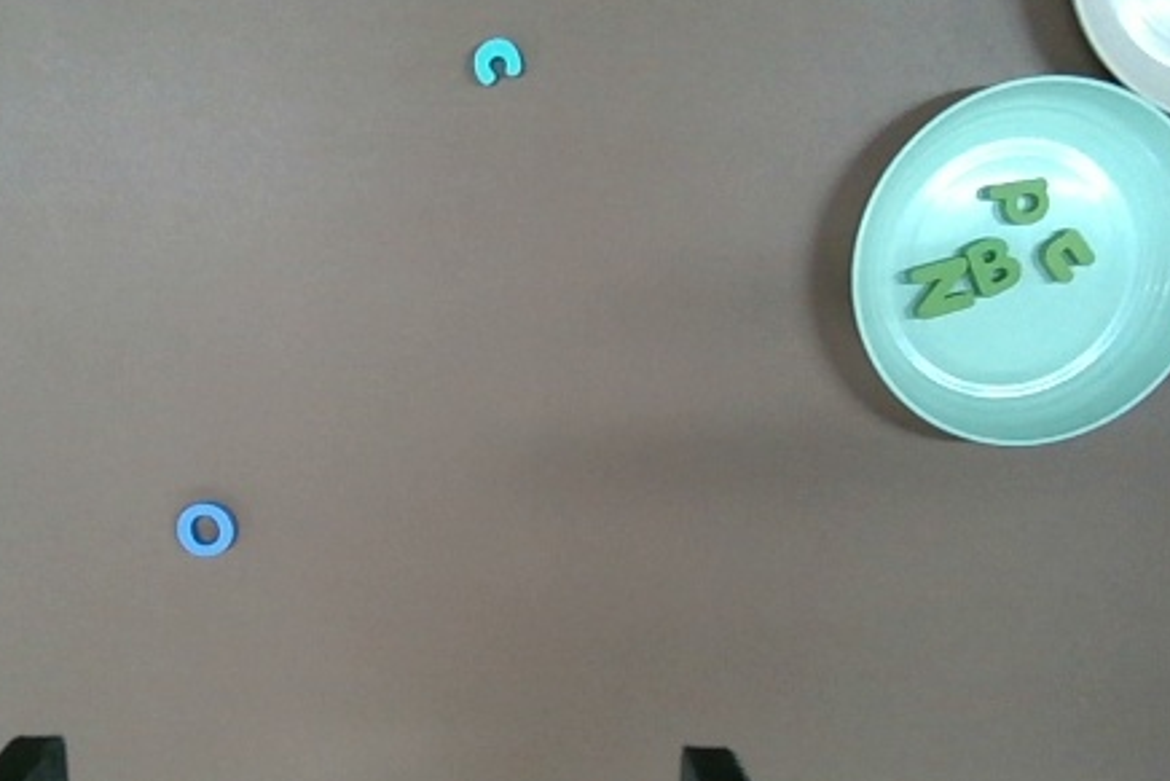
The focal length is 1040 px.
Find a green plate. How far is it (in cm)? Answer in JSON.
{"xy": [1037, 242], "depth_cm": 57.3}
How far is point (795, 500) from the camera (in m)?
0.61
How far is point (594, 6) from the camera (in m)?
0.55
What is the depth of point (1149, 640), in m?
0.62
